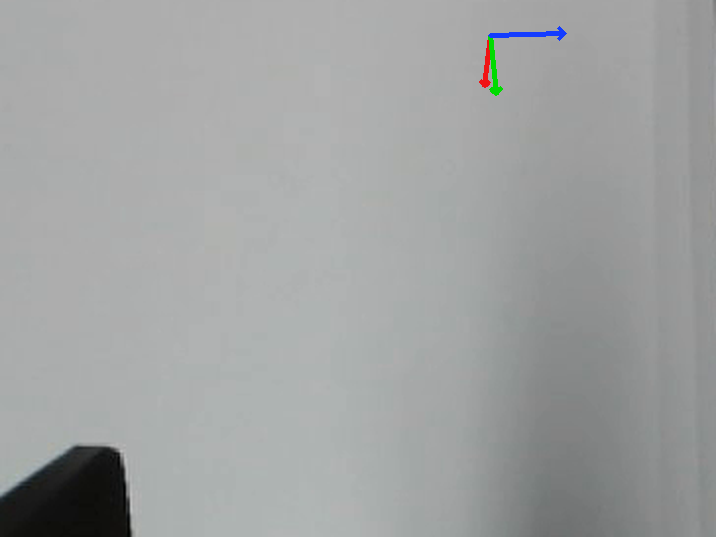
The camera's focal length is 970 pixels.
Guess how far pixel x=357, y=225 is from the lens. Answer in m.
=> Relative to the camera, pixel x=357, y=225 sits at a depth of 0.478 metres.
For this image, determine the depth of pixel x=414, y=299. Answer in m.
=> Along the camera's viewing axis, pixel x=414, y=299 is 0.465 metres out.
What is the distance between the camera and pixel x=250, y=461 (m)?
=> Pixel x=250, y=461 has a depth from the camera of 0.453 metres.
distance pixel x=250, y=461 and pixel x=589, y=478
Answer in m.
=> From pixel x=250, y=461 to pixel x=589, y=478 it is 0.155 metres.
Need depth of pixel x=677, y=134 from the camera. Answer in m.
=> From the look of it, pixel x=677, y=134 is 0.473 metres from the camera.
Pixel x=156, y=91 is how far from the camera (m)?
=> The distance between the lens and pixel x=156, y=91 is 0.507 metres.
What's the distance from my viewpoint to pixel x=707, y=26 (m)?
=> The camera sees pixel x=707, y=26 at a depth of 0.486 metres.
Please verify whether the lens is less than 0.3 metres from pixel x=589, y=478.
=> No
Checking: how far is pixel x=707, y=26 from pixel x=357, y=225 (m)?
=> The Euclidean distance from pixel x=707, y=26 to pixel x=357, y=225 measures 0.208 metres.
